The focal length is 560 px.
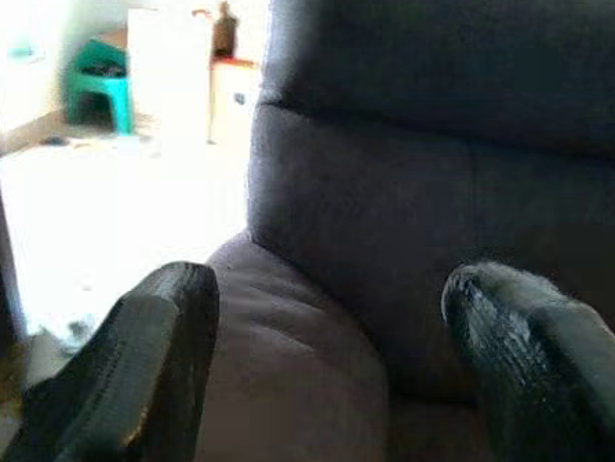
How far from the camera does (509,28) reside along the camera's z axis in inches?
22.97

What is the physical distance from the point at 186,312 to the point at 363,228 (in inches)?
21.96

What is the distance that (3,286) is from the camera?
1010 millimetres

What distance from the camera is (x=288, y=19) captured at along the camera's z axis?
2.105 feet

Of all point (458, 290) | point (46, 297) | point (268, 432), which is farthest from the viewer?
point (46, 297)

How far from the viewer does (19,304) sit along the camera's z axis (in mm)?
1038

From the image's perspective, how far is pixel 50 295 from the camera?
3.470ft

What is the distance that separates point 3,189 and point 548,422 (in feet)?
3.452

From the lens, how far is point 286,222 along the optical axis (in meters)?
0.659

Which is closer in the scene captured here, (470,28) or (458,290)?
(458,290)

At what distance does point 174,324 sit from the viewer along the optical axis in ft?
0.238

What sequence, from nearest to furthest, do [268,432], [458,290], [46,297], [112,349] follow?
[112,349] < [458,290] < [268,432] < [46,297]

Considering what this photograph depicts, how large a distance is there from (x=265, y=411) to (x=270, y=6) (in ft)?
1.528

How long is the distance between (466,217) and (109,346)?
59.1cm

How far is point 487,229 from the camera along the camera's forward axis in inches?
24.42

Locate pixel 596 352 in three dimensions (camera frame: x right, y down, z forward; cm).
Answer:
(3.5, 1.5, 6.7)

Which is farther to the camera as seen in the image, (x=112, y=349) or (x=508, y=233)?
(x=508, y=233)

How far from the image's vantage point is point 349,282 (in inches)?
25.21

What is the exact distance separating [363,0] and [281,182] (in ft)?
0.718

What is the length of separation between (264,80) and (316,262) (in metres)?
0.234

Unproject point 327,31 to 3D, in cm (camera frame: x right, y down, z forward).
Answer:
(2.2, -22.3, 62.1)

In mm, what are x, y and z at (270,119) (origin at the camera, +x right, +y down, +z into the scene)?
(-44, -136, 679)

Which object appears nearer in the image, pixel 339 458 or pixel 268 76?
pixel 339 458
